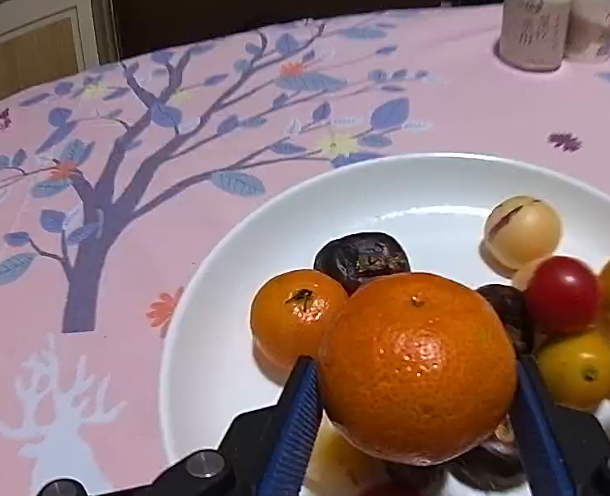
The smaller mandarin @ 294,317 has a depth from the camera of 203mm.
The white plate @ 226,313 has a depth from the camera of 235mm.
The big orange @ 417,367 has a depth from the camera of 96mm.
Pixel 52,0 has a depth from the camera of 1053mm.
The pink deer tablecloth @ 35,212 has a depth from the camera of 355mm.
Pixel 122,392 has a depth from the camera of 237mm.
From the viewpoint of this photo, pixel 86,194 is 361mm away.
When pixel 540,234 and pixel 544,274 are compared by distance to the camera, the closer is pixel 544,274.
